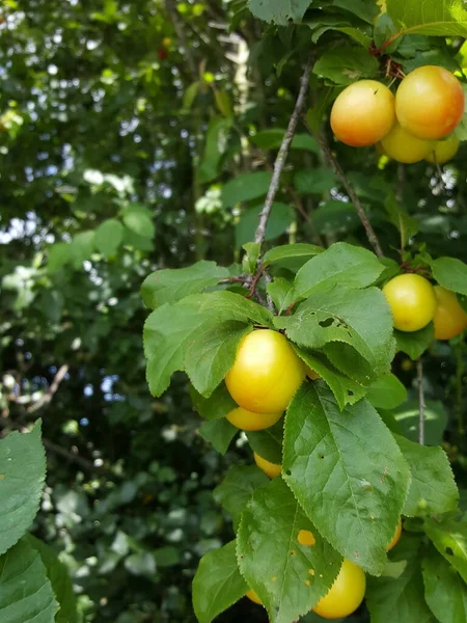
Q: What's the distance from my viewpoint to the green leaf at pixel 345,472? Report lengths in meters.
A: I'd say 0.268 m.
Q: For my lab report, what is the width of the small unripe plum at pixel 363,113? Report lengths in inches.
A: Around 1.0 in across.
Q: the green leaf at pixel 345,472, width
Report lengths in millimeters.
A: Close to 35 mm.
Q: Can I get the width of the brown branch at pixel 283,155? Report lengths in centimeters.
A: Around 0.4 cm across.
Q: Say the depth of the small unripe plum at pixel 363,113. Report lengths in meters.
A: It's roughly 0.339 m from the lens.
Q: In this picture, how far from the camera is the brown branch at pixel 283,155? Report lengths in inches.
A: Around 13.9 in.
